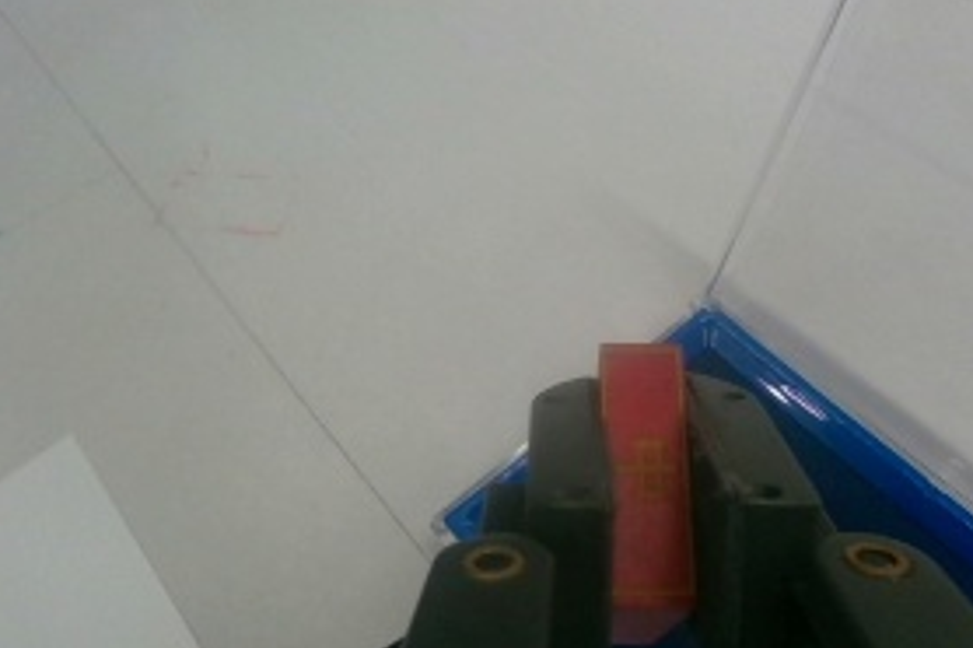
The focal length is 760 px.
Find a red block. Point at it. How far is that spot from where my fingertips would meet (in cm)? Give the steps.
Where the fingertips would meet: pixel (629, 442), depth ≈ 11.2 cm
Red block: pixel (645, 411), depth ≈ 10.0 cm
Forward = object depth - fingertip depth = 10.0 - 11.2 = -1.2 cm
Right of the fingertips ≈ 0.1 cm
Down from the fingertips ≈ -0.5 cm
Total distance = √(forward² + right² + down²) = √((-1.2)² + 0.1² + (-0.5)²) = 1.3 cm
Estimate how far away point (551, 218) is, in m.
0.225
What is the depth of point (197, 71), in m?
0.270
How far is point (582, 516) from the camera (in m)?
0.077
